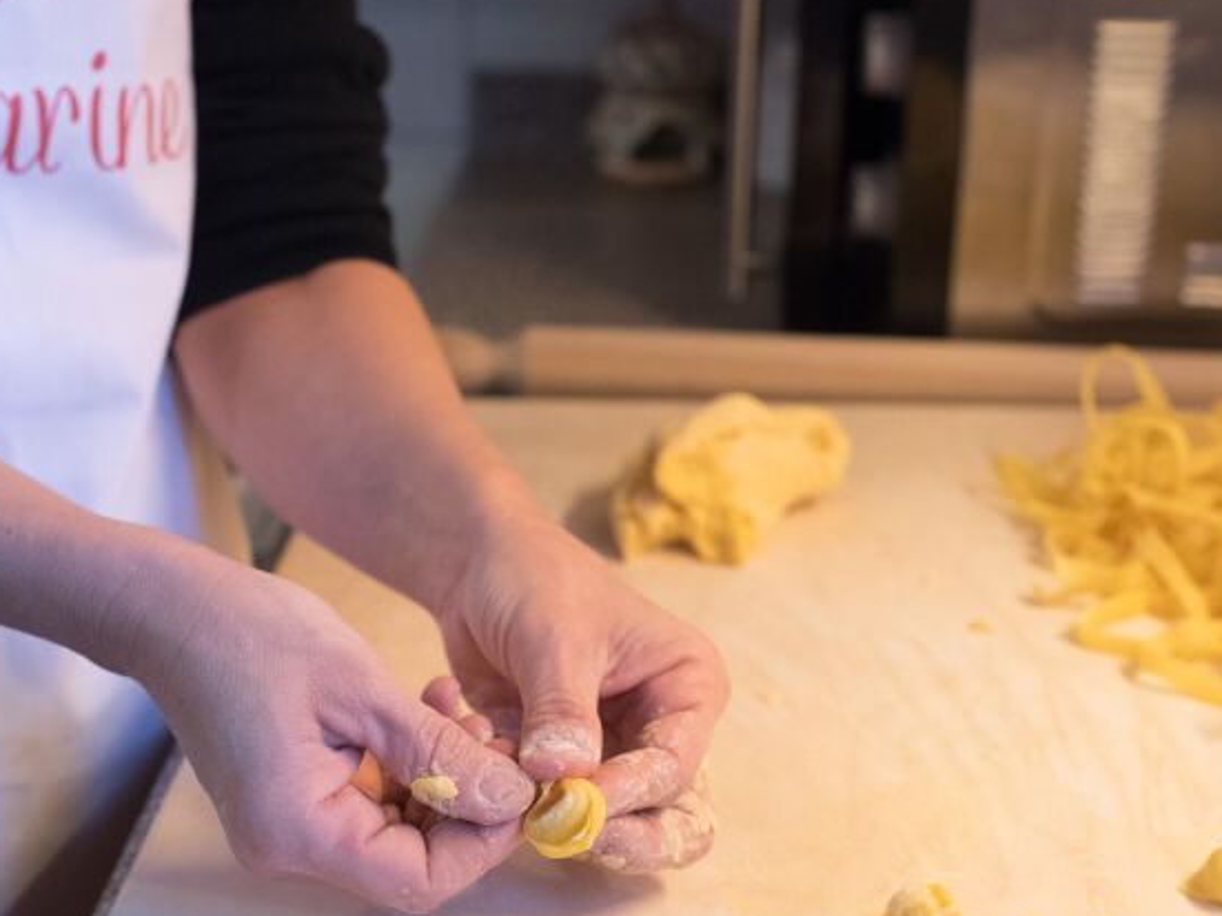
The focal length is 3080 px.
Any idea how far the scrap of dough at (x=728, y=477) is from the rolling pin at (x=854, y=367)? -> 0.8 ft
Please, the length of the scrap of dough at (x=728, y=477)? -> 0.5 ft
